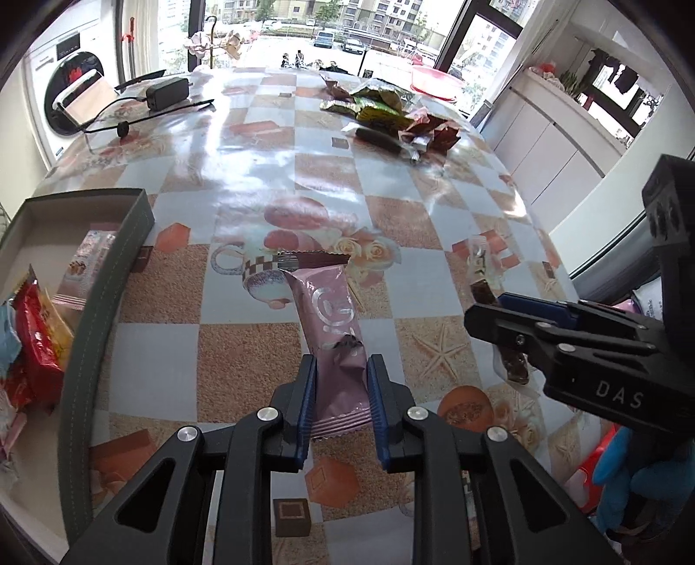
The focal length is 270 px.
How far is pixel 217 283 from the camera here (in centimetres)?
16.6

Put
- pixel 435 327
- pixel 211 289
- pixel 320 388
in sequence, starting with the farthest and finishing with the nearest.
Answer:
pixel 435 327 > pixel 211 289 > pixel 320 388

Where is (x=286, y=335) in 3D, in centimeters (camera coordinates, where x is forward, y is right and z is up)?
(16.1, -3.4, -2.4)

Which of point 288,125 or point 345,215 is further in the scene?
point 288,125

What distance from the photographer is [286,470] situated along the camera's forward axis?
0.211ft

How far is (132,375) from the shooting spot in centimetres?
12.3

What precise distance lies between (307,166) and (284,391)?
0.731ft

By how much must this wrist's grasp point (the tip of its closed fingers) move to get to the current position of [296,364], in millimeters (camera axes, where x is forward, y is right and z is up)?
(23, -26, -5)

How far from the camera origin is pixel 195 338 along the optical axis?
5.73 inches

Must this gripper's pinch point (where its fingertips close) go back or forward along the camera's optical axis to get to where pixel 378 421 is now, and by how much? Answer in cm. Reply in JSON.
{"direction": "back", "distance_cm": 5.2}

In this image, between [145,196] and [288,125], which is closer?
[145,196]

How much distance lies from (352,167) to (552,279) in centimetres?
28.1

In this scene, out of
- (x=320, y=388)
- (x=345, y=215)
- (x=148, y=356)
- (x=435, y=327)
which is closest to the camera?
(x=320, y=388)

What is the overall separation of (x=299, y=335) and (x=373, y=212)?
131 mm

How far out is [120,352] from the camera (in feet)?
0.415

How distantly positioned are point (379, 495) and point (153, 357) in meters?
0.160

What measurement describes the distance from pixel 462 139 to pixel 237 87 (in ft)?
1.338

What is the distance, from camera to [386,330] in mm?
178

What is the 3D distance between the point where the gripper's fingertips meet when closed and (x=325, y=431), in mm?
36

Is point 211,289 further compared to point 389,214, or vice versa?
point 389,214

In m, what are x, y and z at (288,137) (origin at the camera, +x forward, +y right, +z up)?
(0.261, -0.060, 0.181)

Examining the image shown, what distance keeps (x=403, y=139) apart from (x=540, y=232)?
0.792 feet

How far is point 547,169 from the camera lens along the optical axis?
42.33 inches

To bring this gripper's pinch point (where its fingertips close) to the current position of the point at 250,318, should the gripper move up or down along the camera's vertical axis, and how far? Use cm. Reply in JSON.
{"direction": "up", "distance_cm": 2.2}

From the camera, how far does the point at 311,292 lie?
0.125m

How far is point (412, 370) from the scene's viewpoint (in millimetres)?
169

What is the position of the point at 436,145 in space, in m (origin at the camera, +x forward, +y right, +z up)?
(0.329, 0.140, 0.223)
